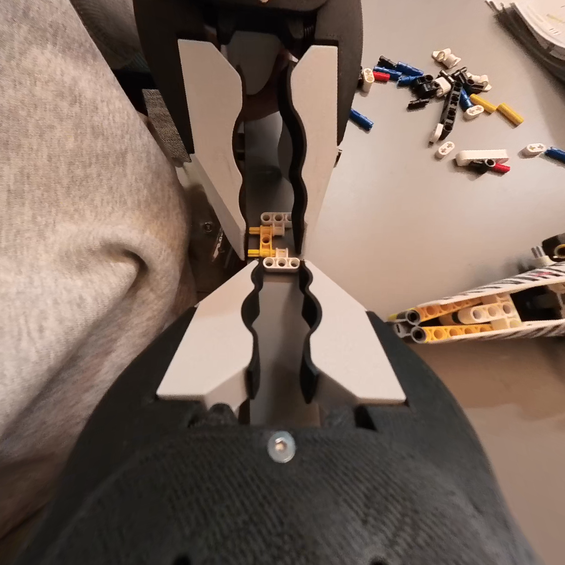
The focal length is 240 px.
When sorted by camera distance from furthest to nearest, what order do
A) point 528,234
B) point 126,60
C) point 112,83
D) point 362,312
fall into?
point 126,60
point 528,234
point 112,83
point 362,312

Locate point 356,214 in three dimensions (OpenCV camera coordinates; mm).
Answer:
(53, -49, 170)

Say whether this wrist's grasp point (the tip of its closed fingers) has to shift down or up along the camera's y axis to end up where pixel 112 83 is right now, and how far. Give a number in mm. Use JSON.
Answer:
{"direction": "up", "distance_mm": 110}

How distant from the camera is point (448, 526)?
40mm

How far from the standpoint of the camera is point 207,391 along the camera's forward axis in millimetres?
64

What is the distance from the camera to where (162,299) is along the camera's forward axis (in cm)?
13.6

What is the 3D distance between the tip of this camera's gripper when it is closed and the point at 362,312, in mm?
72

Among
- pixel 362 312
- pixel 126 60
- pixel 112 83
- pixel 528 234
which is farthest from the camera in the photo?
pixel 126 60

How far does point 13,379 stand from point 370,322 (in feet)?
0.43

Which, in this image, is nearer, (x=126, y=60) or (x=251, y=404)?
(x=251, y=404)

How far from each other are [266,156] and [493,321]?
6.85 inches

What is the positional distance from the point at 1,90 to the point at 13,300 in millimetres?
99

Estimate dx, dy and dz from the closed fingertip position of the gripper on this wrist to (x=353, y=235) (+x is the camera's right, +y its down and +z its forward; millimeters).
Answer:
(50, -18, 13)

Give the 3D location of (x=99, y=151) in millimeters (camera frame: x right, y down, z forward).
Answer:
(-106, -76, 137)

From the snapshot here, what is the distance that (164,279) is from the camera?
13.5 centimetres

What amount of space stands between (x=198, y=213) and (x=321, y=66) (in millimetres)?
118

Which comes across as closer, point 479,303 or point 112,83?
point 479,303

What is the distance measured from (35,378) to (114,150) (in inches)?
4.98

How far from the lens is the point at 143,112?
0.26m

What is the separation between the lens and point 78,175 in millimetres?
130

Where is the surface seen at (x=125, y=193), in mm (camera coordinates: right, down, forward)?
(-95, -54, 143)

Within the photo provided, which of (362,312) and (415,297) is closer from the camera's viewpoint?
(362,312)

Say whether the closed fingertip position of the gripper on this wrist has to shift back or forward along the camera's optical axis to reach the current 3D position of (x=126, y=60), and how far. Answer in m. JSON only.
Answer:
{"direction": "forward", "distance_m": 0.054}

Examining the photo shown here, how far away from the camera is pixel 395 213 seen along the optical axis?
0.564ft

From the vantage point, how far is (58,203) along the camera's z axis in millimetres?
124

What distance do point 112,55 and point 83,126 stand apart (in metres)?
0.12

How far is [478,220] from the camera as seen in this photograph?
0.17 meters
